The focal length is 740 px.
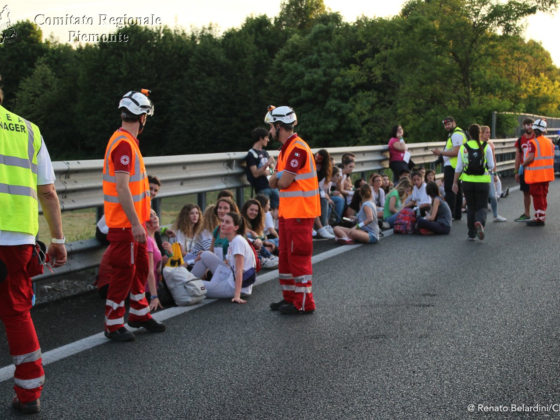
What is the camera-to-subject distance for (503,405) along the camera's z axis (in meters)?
4.16

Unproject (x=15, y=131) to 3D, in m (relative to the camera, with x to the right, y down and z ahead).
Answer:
(-1.51, -0.45, 4.23)

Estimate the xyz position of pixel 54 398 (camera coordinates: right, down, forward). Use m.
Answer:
(-1.33, 1.11, 4.39)

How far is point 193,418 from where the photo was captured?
406 centimetres

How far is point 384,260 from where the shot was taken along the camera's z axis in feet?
30.0

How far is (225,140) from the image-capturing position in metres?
65.2

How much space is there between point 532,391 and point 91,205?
15.2 ft

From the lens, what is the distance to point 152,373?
4836mm

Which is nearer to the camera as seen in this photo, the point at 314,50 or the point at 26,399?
the point at 26,399

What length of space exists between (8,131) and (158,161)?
4.17 m

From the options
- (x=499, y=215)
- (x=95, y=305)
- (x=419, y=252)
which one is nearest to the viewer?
(x=95, y=305)

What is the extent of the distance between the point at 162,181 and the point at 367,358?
421 centimetres

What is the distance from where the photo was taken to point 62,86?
7781cm

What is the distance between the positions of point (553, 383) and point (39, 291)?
181 inches

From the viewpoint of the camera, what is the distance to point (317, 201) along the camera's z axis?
683 cm

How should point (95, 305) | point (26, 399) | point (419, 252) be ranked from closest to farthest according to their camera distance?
point (26, 399) → point (95, 305) → point (419, 252)

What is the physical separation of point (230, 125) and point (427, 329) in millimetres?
59670

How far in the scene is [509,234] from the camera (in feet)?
37.5

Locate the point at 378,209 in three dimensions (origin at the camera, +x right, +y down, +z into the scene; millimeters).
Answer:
(1719, -11, 12822)

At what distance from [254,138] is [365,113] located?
3608 centimetres

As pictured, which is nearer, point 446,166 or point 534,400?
point 534,400

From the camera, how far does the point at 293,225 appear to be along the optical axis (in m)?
6.70
